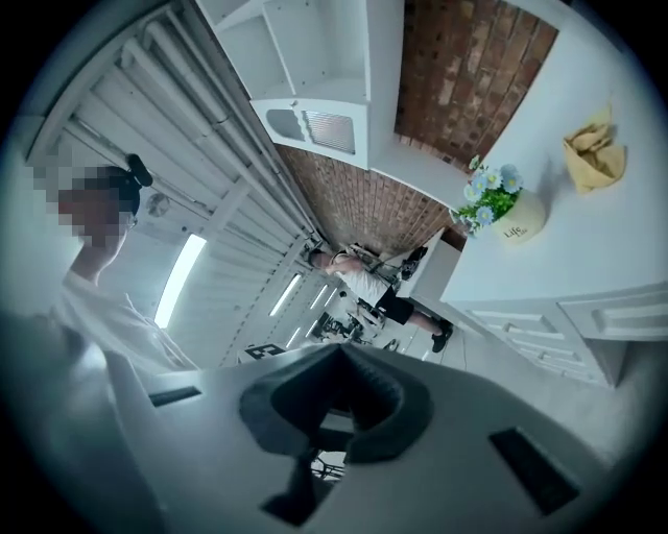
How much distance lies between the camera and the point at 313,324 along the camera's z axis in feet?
14.42

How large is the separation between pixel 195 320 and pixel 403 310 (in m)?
3.01

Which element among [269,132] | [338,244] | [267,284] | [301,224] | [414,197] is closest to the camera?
[269,132]

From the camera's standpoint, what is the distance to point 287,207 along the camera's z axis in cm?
225.3

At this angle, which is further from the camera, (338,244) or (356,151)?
(338,244)

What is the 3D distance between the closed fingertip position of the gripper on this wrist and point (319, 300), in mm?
4460

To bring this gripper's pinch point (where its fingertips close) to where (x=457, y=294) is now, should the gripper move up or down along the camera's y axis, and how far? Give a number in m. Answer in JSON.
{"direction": "down", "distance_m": 0.038}

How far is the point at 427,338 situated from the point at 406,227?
1457mm

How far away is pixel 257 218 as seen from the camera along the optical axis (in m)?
2.25

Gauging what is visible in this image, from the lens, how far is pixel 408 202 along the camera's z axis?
1141 mm

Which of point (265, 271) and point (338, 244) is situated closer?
point (265, 271)

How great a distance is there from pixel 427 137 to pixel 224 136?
1651 mm

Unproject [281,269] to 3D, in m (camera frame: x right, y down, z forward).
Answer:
(-1.290, 0.089, 3.432)

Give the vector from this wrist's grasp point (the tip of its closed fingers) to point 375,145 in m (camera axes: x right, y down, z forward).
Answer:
(0.160, -0.556, 0.450)

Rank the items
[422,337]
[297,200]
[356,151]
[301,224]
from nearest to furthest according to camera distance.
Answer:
[356,151] < [422,337] < [297,200] < [301,224]

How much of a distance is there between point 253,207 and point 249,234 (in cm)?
45.1

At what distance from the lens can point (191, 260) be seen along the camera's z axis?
1.25 meters

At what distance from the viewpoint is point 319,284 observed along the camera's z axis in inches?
173.39

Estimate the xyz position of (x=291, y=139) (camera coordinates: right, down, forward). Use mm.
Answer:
(-252, -681, 697)

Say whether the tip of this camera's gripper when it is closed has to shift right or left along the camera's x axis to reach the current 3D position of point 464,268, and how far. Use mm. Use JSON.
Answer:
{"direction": "right", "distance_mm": 433}

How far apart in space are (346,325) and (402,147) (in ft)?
13.72

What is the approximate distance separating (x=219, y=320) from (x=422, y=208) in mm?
3542

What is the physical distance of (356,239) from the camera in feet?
9.14

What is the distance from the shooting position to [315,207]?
2.49 meters

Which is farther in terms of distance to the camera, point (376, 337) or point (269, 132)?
point (376, 337)

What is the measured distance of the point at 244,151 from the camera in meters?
1.15

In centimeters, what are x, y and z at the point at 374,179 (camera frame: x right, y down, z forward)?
(28.2, -68.2, 114.7)
